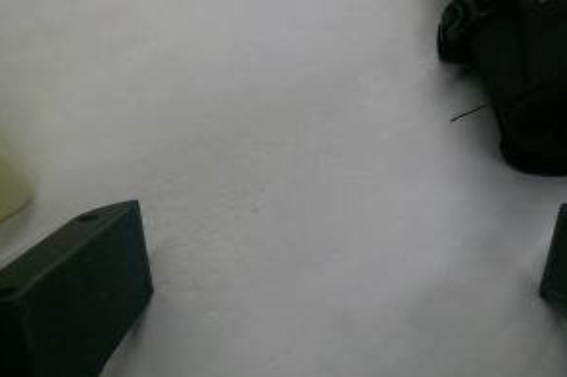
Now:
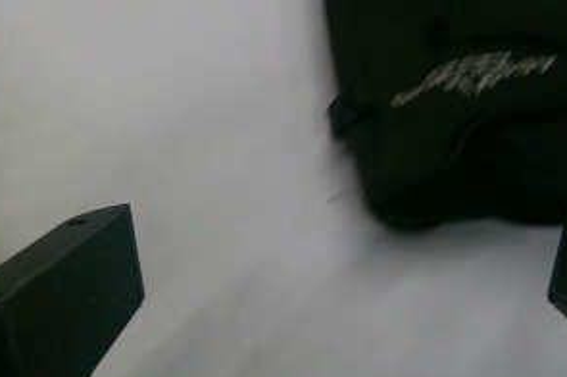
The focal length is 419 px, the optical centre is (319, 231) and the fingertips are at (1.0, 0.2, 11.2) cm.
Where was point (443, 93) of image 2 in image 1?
out of view
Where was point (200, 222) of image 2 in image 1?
[278, 150]
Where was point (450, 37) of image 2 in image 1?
out of view
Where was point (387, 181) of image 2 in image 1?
[543, 88]
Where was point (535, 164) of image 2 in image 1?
out of view
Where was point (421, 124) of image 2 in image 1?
out of view
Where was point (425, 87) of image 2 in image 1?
out of view
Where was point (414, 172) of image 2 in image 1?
out of view
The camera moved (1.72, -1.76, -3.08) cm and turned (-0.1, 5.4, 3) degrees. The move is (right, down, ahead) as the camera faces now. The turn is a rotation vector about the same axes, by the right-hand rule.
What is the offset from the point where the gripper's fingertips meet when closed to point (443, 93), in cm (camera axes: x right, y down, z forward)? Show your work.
Same point in image 1: out of view, so can't triangulate
Depth by eye ≈ 12.6 cm
Right of the camera = (x - centre x) * depth / focal length = (443 - 319) * 12.6 / 419 = 3.7 cm
Down from the camera = (y - centre y) * depth / focal length = (93 - 231) * 12.6 / 419 = -4.1 cm
Offset = (right, down, depth) - fingertips = (3.7, -4.1, 12.6) - (1.0, 0.2, 11.2) = (2.7, -4.3, 1.4) cm
Between the fingers? no
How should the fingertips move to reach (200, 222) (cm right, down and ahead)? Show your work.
Same point in image 1: (278, 150)
Lens distortion: small
Corrected for the turn = (278, 150) rotated by (0.1, -5.4, -3) degrees = (233, 151)
Disparity in y = 151 - 222 = -71 px
Pixels from centre = 151 - 231 = -80 px
Depth = (focal length * move down - pixels from centre * move ahead) / disparity = (419 * (-1.76) - (-80) * (-3.08)) / (-71) = (-737.44 - 246.4) / (-71) = -983.84 / (-71) = 13.9 cm
Right of the camera = (x - centre x) * depth / focal length = (200 - 319) * 13.9 / 419 = -3.9 cm
Down from the camera = (y - centre y) * depth / focal length = (222 - 231) * 13.9 / 419 = -0.3 cm
Offset = (right, down, depth) - fingertips = (-3.9, -0.3, 13.9) - (1.0, 0.2, 11.2) = (-4.9, -0.5, 2.7) cm
Between the fingers? no
